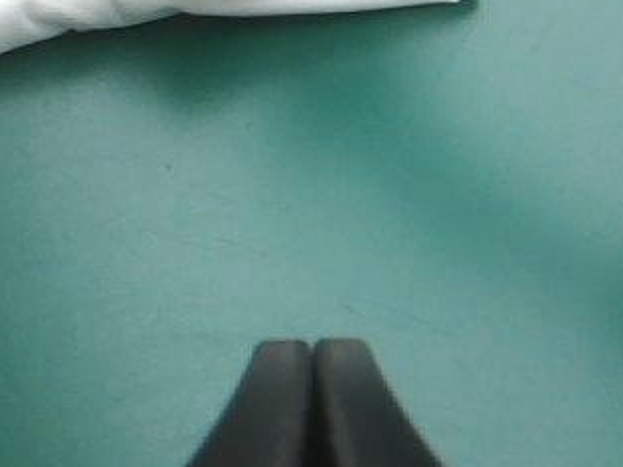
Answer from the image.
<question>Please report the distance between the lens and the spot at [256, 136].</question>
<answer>441 mm</answer>
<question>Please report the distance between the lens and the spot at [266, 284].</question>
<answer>416 mm</answer>
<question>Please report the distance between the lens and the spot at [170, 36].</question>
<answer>453 mm</answer>
